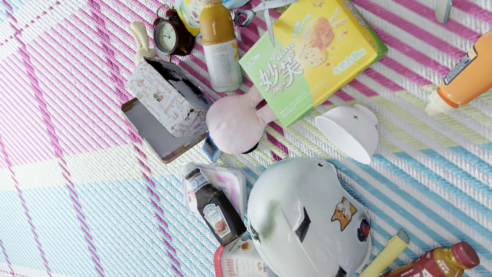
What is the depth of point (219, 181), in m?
0.800
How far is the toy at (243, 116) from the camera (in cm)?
71.1
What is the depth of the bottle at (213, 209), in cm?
78.0
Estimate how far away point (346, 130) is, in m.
0.568
